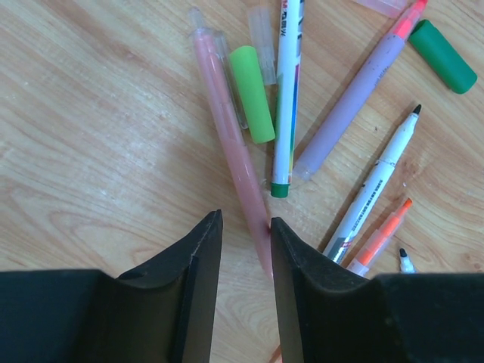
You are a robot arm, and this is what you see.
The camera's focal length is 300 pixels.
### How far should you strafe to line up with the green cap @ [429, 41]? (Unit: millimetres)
88 millimeters to the right

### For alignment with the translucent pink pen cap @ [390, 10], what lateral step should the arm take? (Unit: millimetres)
70 millimeters to the right

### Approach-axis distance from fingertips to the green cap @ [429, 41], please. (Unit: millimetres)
64 millimeters

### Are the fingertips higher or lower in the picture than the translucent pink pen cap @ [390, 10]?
lower

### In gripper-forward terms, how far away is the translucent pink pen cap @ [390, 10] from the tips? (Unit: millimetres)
77 millimeters

